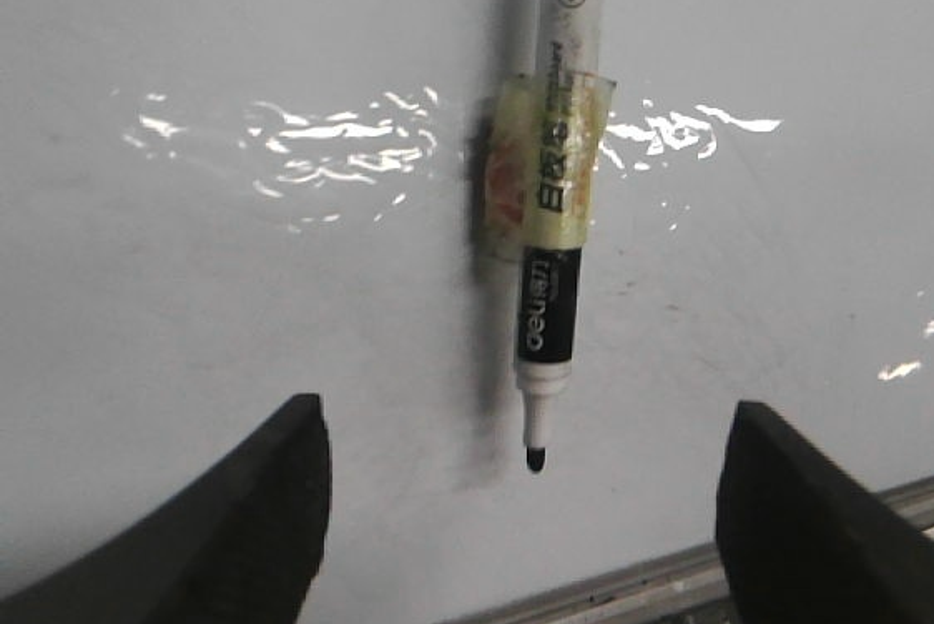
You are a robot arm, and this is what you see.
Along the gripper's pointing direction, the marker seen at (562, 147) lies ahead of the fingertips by 7 cm.
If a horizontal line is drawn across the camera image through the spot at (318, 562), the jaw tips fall above it.
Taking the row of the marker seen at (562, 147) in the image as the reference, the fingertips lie below it.
